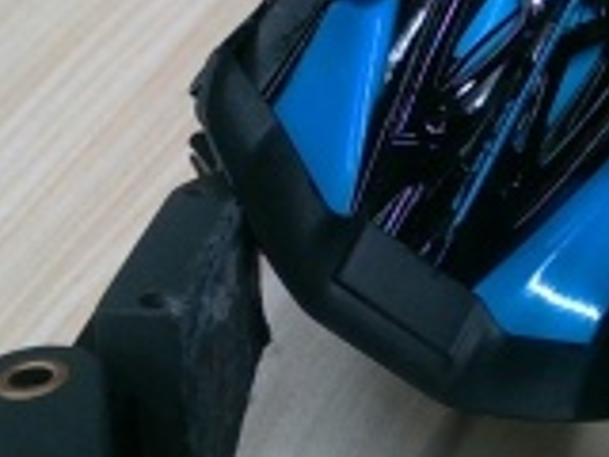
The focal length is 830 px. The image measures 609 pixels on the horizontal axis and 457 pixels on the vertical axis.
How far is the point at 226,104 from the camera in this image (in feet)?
0.29

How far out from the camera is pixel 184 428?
2.82 inches

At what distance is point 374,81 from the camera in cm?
9.3

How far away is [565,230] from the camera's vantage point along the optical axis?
0.10 m

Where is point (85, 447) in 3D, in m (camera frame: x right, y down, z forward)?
(-0.015, 0.015, 0.060)

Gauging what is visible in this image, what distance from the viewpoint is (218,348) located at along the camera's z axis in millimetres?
81

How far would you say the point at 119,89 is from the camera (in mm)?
196

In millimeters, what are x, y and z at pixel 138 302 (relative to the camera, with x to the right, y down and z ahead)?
(-14, 6, 71)

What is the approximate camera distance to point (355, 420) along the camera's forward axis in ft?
0.45

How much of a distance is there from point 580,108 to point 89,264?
0.359 ft

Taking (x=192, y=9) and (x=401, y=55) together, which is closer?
(x=401, y=55)

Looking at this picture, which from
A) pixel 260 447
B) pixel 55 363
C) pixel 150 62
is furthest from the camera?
pixel 150 62

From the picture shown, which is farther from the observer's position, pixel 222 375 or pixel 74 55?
pixel 74 55

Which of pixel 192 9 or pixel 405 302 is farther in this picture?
pixel 192 9

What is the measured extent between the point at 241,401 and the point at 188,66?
119 millimetres

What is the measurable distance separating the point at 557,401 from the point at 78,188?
12.5 cm

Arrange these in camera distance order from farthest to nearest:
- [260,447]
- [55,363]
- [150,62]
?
[150,62] > [260,447] > [55,363]

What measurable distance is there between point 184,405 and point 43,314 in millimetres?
107

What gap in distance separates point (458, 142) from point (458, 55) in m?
0.01

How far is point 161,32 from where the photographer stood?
0.20 meters

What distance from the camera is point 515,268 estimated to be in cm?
9.3

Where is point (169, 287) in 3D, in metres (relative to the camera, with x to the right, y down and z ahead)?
(-0.011, 0.005, 0.073)
